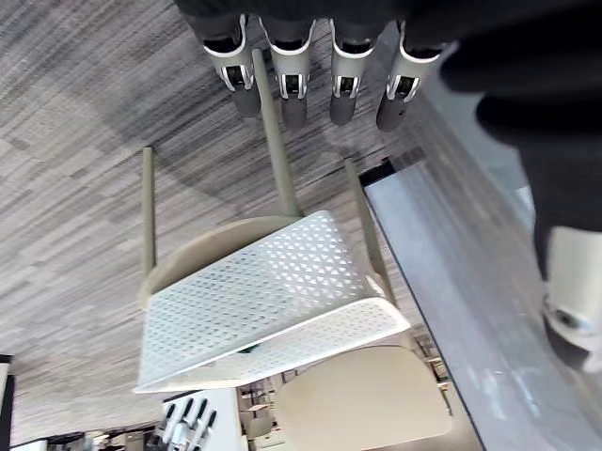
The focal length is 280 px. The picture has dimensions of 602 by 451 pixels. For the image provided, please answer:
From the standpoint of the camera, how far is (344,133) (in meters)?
0.82

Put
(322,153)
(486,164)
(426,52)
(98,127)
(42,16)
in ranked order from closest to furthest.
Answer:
(426,52), (486,164), (42,16), (98,127), (322,153)

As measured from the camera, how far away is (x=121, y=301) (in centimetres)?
126.1

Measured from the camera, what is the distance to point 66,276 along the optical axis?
101.9cm

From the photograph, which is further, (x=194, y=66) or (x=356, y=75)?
(x=194, y=66)

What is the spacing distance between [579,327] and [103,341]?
2.00 m

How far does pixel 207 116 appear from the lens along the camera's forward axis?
2.209ft

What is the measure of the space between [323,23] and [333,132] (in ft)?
0.87

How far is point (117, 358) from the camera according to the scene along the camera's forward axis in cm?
182.3

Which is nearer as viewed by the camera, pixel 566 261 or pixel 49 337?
pixel 566 261

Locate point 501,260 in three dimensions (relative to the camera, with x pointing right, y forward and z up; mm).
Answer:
(266, 398, -39)

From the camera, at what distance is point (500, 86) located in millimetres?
58

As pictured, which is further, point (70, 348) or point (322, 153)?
point (70, 348)

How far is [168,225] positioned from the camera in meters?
0.94

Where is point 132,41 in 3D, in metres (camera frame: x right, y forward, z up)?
(-0.335, 0.525, 0.356)

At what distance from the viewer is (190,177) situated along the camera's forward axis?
0.80 m

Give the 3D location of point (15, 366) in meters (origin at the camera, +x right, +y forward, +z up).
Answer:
(-1.654, 1.530, -0.751)

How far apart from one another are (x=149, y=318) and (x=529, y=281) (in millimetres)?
493

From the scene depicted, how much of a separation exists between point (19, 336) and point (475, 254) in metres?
1.86

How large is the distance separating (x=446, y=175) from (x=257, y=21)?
46.2 centimetres

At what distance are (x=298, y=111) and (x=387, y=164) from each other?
33.47 inches

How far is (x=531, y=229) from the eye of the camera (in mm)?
278

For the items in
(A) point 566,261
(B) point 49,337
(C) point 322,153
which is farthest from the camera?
(B) point 49,337
